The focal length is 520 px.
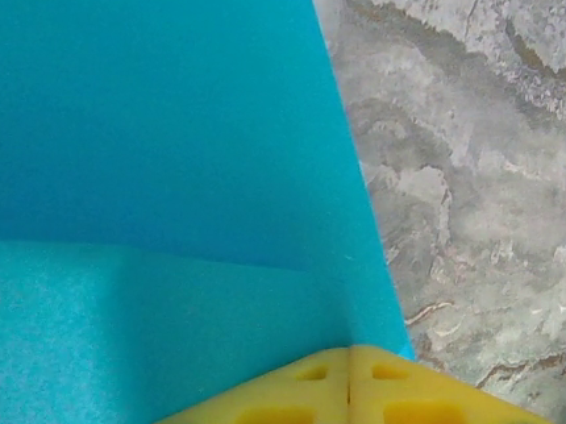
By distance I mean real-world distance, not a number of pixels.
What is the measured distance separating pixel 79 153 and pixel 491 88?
3.15 inches

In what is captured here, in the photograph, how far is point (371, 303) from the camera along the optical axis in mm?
94

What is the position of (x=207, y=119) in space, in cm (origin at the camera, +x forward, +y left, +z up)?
(7.5, 1.1, 1.3)

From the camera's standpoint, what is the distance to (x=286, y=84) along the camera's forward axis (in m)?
0.079

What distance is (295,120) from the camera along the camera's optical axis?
0.081m

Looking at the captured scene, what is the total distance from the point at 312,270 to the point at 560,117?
0.075m

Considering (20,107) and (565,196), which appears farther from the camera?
(565,196)

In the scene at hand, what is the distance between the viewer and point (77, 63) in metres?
0.066

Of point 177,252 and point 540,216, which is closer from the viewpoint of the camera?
point 177,252

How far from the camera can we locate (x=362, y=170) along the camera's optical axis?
91 millimetres

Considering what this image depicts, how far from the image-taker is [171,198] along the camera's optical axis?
2.93 inches

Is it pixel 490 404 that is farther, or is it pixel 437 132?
pixel 437 132

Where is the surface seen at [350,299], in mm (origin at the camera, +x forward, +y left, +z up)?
(91, -12, -15)

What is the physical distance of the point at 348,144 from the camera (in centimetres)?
8.7

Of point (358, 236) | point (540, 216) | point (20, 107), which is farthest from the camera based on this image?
point (540, 216)

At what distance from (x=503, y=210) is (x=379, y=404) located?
0.061 m

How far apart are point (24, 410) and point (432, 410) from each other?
53mm

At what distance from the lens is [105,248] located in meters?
0.072

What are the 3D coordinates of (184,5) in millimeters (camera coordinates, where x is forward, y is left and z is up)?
(70, 13, 28)

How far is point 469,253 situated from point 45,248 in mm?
80

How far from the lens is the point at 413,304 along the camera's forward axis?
10.2 cm

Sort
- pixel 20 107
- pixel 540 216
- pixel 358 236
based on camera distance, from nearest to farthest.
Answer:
pixel 20 107
pixel 358 236
pixel 540 216
